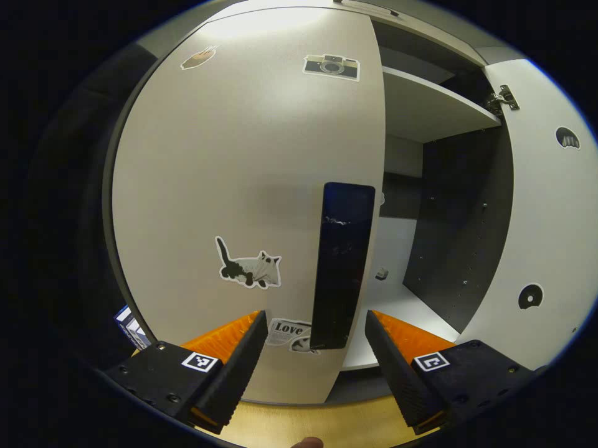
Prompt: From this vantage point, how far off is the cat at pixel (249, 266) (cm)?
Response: 15.6 centimeters.

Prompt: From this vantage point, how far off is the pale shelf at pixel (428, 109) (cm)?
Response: 22.4 centimeters.

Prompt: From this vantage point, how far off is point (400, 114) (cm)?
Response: 27.6 centimeters.

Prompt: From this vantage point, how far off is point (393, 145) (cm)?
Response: 42.2 centimeters.

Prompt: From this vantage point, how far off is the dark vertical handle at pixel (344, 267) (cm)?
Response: 11.8 centimeters.

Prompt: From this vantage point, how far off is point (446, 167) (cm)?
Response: 33.2 centimeters.

